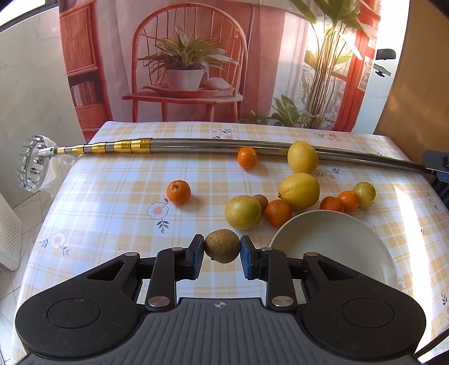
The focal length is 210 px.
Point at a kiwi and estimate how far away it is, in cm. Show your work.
Pixel: (222, 245)
Edges: (217, 230), (228, 263)
Size in pixels = √((228 − 217)² + (263 − 230)²) = 35 px
Physical size ≈ 2.4 cm
Depth = focal length × physical size ÷ size in pixels = 210 × 2.4 ÷ 35 = 14.4 cm
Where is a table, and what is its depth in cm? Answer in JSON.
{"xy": [112, 224], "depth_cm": 27.1}
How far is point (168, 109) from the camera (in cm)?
76.3
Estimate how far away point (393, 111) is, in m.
0.51
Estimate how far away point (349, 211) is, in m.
0.29
